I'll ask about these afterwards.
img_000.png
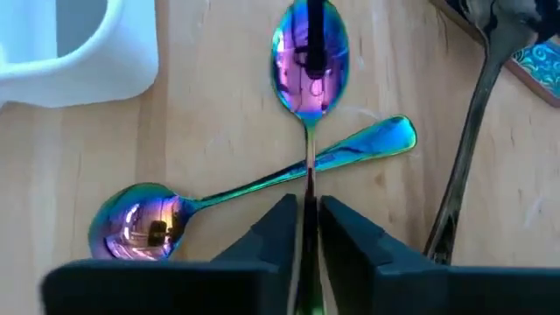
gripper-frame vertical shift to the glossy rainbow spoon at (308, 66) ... 0.052 m up
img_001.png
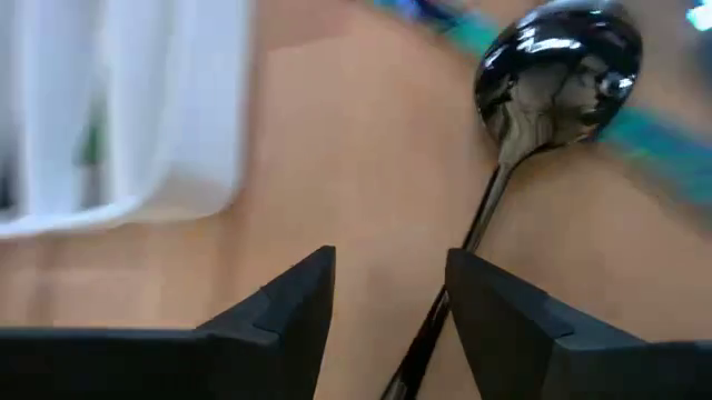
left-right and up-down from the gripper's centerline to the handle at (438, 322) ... 0.016 m right; 0.022 m down
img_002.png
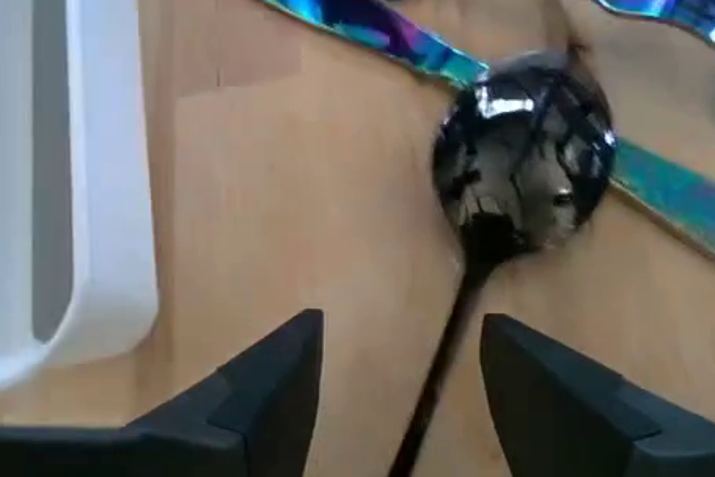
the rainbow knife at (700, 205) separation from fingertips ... 0.088 m
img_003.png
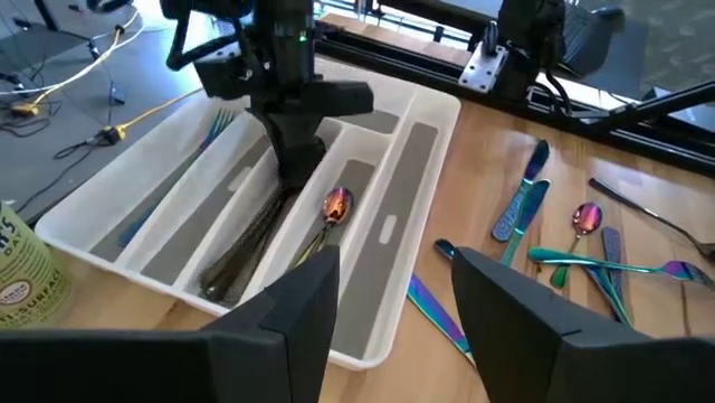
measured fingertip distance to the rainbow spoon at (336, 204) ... 0.272 m
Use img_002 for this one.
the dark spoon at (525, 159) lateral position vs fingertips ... 0.031 m right
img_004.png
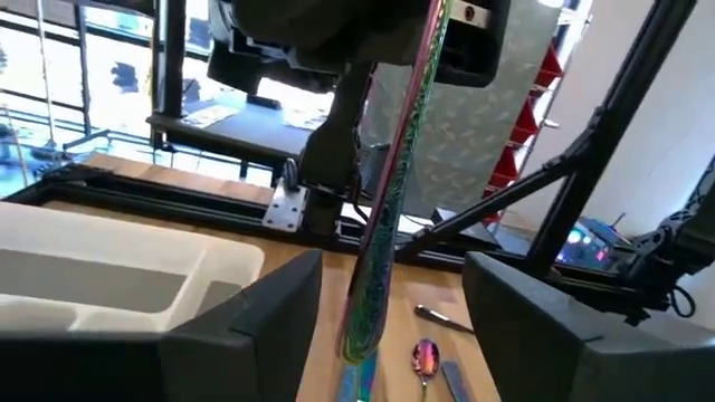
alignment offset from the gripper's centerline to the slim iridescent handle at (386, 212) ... 0.004 m left; 0.022 m up
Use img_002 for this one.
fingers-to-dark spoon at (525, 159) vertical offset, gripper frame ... 0.034 m up
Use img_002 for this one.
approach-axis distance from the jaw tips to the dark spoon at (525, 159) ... 0.027 m
